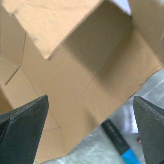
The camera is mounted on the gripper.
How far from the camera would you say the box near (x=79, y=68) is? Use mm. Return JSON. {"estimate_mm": 224}
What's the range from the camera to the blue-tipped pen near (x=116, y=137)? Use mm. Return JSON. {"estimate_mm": 301}
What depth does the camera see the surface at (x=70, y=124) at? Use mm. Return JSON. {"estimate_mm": 276}
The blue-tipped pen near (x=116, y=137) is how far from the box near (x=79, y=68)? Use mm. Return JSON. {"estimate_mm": 173}
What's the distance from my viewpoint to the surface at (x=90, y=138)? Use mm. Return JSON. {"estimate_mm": 314}
